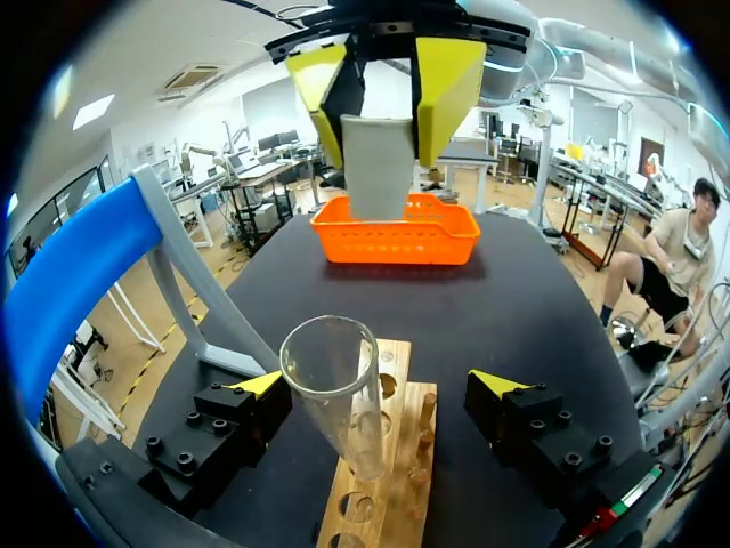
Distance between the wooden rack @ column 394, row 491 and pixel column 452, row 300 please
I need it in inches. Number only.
10.7
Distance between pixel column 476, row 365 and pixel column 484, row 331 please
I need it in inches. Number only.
2.3
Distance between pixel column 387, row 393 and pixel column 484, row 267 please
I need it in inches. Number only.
13.0
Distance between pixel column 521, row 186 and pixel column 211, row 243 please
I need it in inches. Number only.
191.9
